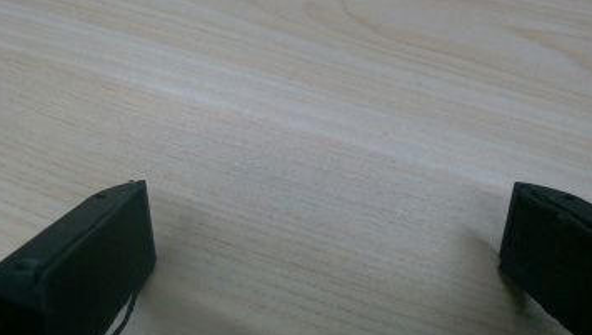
The spot at pixel (230, 319) is at a depth of 9 centimetres.
The distance separating the spot at pixel (249, 257) and the spot at pixel (205, 80) is roughly 6 centimetres.
Measured point to point, the spot at pixel (230, 319) and the spot at pixel (162, 292) are 2 centimetres apart.
